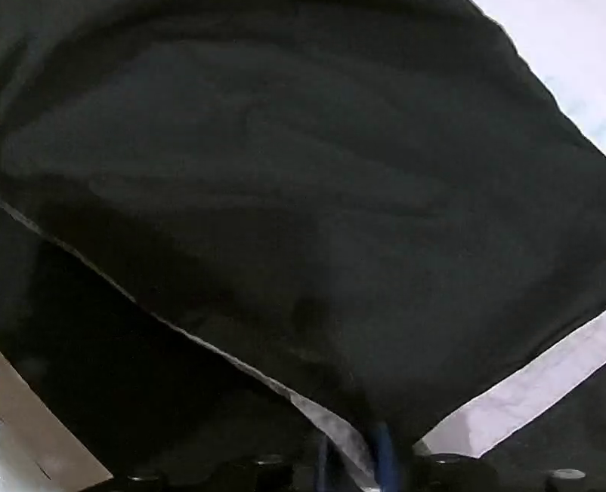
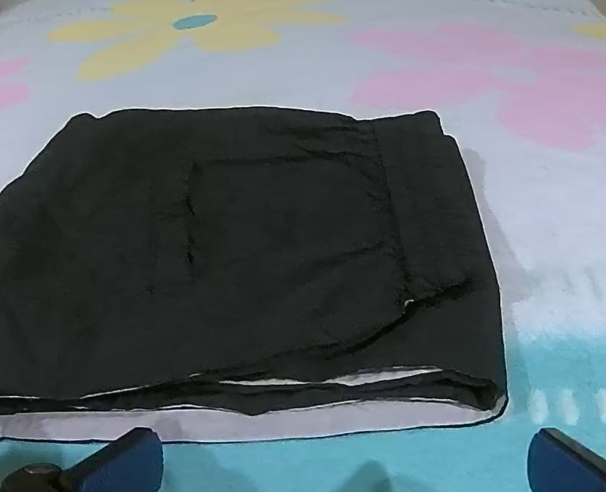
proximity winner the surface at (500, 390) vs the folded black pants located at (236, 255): the surface at (500, 390)
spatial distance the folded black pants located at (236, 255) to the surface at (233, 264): 0.6 centimetres
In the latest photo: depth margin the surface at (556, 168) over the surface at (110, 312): 11.6 centimetres
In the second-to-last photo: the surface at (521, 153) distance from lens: 20.2 centimetres
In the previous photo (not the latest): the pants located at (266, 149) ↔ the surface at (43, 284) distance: 9.3 centimetres
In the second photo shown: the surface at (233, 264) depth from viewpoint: 27.0 centimetres
